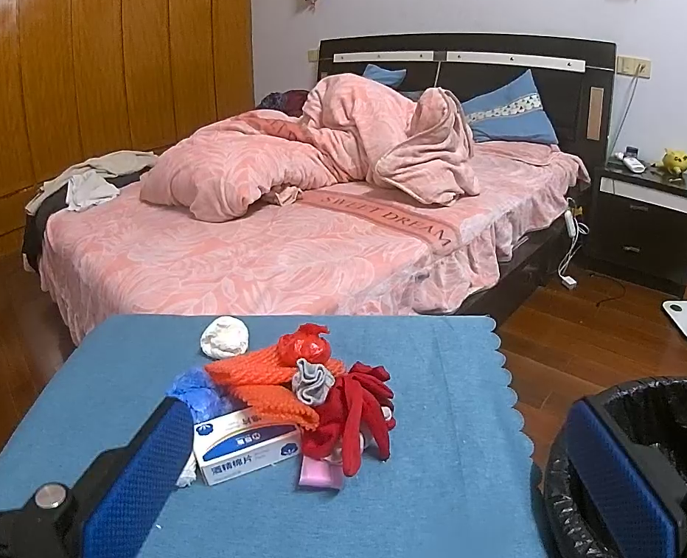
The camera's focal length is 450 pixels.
In this image, the depth of pixel (635, 360) is roughly 1.25 meters.
The distance separating pixel (138, 180) and pixel (407, 297) is roughly 1.30 meters.
Pixel (407, 297) has a depth from the camera of 1.01 meters.
The estimated distance from pixel (635, 360) to pixel (490, 90) is 1.56 meters.
The distance from the camera to pixel (347, 287) is 0.87 meters.
